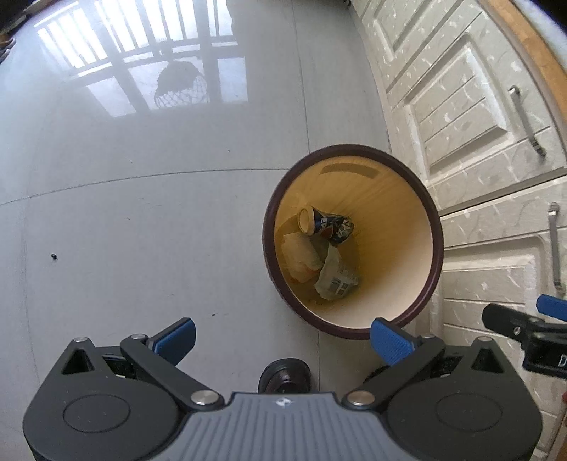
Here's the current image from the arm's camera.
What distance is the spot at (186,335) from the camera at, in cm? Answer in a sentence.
In this image, the depth of the spot at (186,335) is roughly 12.5 cm.

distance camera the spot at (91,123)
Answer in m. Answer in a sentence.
Along the camera's viewing axis, the spot at (91,123) is 0.518 m out.

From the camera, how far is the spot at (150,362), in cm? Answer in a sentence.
The depth of the spot at (150,362) is 7.5 cm.

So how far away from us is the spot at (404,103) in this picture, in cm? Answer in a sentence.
The depth of the spot at (404,103) is 47.9 cm.

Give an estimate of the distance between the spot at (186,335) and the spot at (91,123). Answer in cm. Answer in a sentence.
The spot at (91,123) lies at a distance from the spot at (186,335) of about 74.3 cm.

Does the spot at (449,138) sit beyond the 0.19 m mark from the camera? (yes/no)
yes

